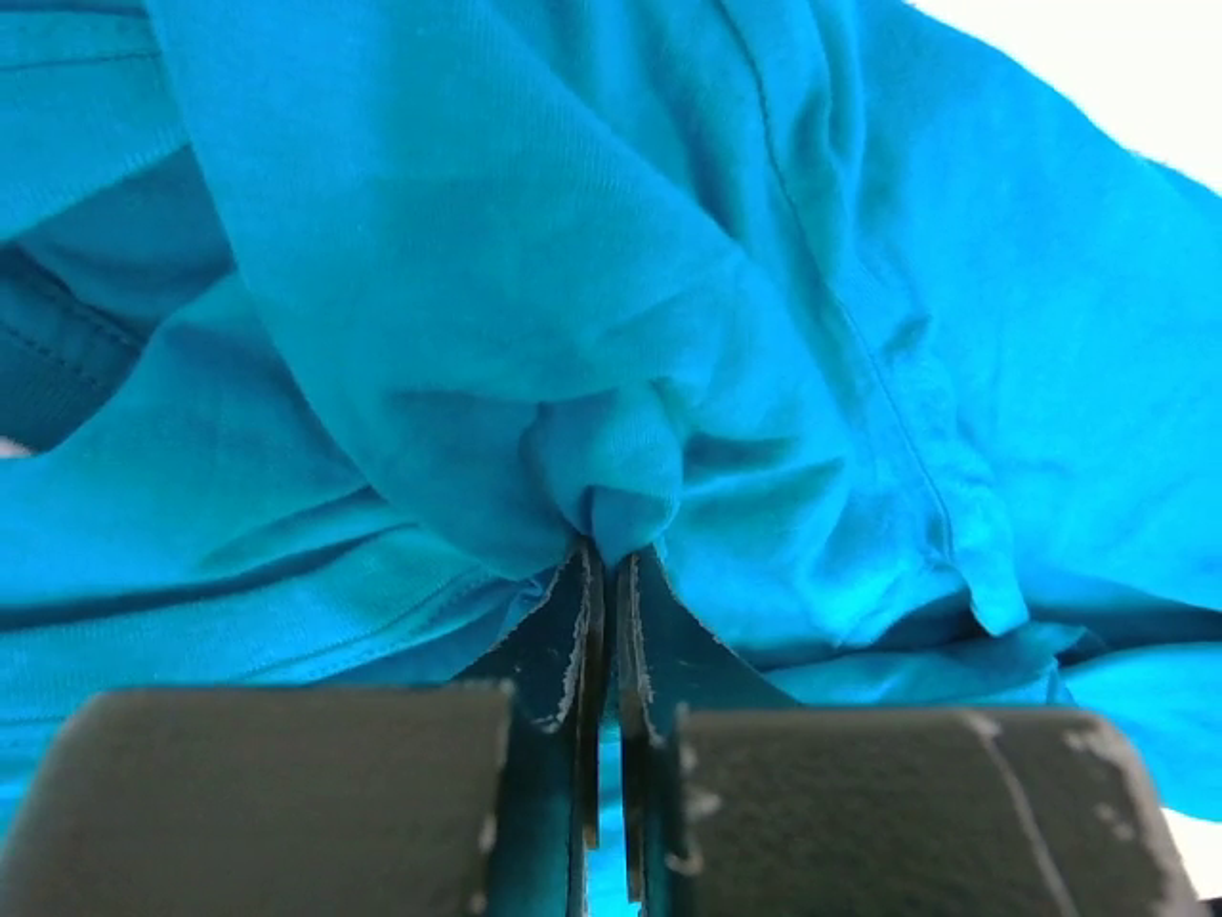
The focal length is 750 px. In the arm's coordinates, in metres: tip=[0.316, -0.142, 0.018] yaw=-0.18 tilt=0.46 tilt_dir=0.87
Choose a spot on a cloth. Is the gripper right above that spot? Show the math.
Cloth: at (392, 297)
Where the gripper would land: (611, 550)
Offset right in the picture ≈ -0.035 m
Offset up in the picture ≈ 0.056 m
Picture right, in the arm's axes = (cos(yaw), sin(yaw)) = (cos(-0.18), sin(-0.18)) = (0.984, -0.179)
Picture up, in the arm's axes = (-sin(yaw), cos(yaw)) = (0.179, 0.984)
Move = offset right · picture right + offset up · picture up = -0.035 · (0.984, -0.179) + 0.056 · (0.179, 0.984) = (-0.024, 0.061) m
New position = tip + move = (0.316, -0.142) + (-0.024, 0.061) = (0.292, -0.081) m
Distance to move = √((-0.024)² + 0.061²) = 0.066 m
Lined up (within 0.02 m)? 0.066 ≥ 0.02, so no
